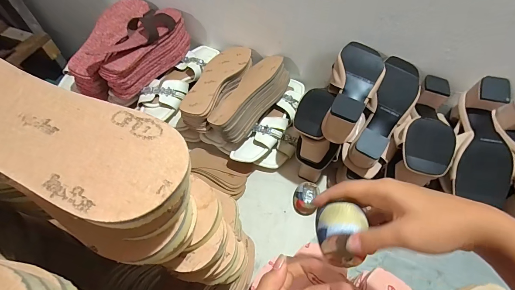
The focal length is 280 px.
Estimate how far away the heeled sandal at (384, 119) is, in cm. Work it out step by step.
Opposite edges: (407, 61), (364, 168)
Real size ≈ 22.4 cm
Size in pixels = √((407 - 364)² + (168 - 61)²) = 115 px
Depth = focal length · real size / size in pixels = 280 · 22.4 / 115 = 54.5 cm
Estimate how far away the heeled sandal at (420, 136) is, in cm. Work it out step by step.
Opposite edges: (441, 78), (413, 183)
Real size ≈ 20.8 cm
Size in pixels = √((441 - 413)² + (183 - 78)²) = 109 px
Depth = focal length · real size / size in pixels = 280 · 20.8 / 109 = 53.4 cm
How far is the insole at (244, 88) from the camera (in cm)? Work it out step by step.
Opposite edges: (210, 123), (280, 55)
Real size ≈ 22.1 cm
Size in pixels = √((280 - 210)² + (123 - 55)²) = 98 px
Depth = focal length · real size / size in pixels = 280 · 22.1 / 98 = 63.1 cm
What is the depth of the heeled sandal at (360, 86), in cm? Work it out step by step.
Opposite edges: (369, 47), (326, 139)
Real size ≈ 19.2 cm
Size in pixels = √((369 - 326)² + (139 - 47)²) = 102 px
Depth = focal length · real size / size in pixels = 280 · 19.2 / 102 = 52.7 cm
